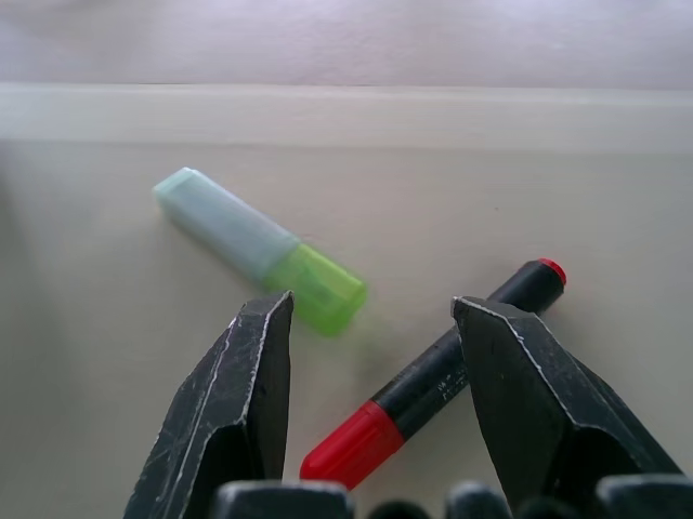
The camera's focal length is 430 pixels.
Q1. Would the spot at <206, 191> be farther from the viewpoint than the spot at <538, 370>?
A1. yes

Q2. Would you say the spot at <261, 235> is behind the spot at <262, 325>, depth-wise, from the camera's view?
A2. yes

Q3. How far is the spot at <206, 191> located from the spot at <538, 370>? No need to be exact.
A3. 0.14 m

